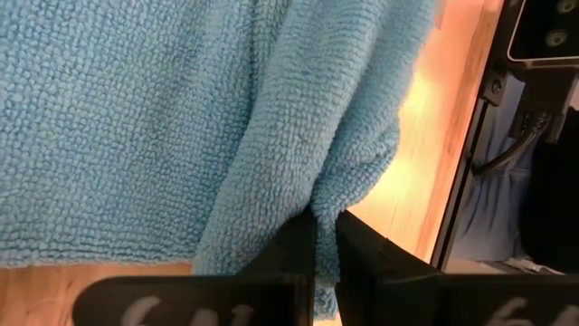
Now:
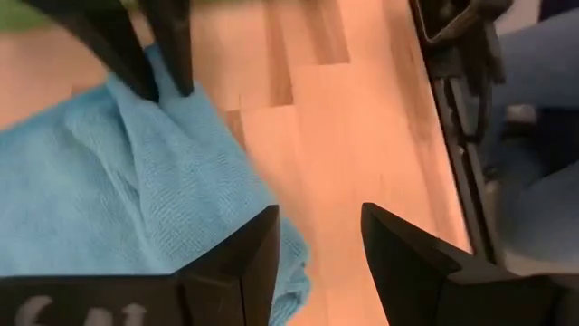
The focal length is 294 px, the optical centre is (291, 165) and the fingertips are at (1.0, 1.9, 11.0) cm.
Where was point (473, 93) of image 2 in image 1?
[512, 134]
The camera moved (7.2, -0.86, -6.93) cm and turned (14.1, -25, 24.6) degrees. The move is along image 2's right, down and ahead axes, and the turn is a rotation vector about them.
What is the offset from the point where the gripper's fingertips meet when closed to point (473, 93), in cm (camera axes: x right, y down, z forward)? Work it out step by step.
Match in image 1: (512, 134)
Lens distortion: small
Corrected for the turn = (512, 134) rotated by (-14.1, 25, -24.6) degrees = (762, 32)
Shift in x = 762 − 473 = 289 px
Pixels from centre = 762 − 291 = 471 px
Depth = (focal length × move right − pixels from centre × move ahead) ÷ shift = (294 × 7.2 − 471 × (-6.93)) ÷ 289 = (2116.8 − (-3264.03)) ÷ 289 = 5380.83 ÷ 289 = 18.6 cm
Right of the camera = (x − centre x) × depth ÷ focal length = (473 − 291) × 18.6 ÷ 294 = 11.5 cm
Down from the camera = (y − centre y) × depth ÷ focal length = (93 − 165) × 18.6 ÷ 294 = -4.6 cm
From the fingertips = (right, down, depth) − fingertips = (11.5, -4.6, 18.6) − (1.0, 1.9, 11.0) = (10.5, -6.5, 7.6) cm
Between the fingers? no
